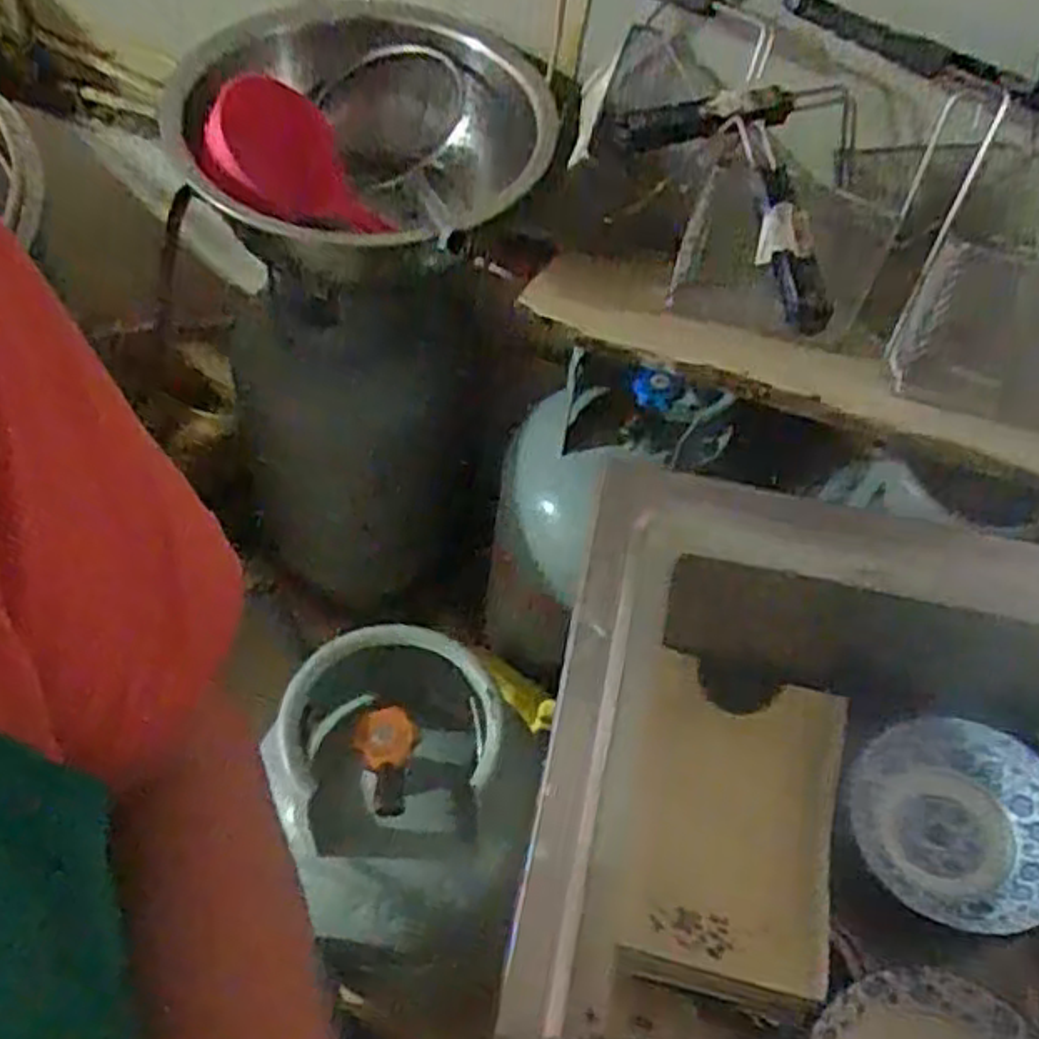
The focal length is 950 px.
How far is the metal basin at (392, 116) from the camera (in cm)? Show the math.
Edges: (159, 126), (559, 126)
Real size ≈ 42.6 cm
Size in the image = 559 - 159 = 400 px
Depth = focal length × real size / size in the image = 950 × 42.6 / 400 = 101.2 cm
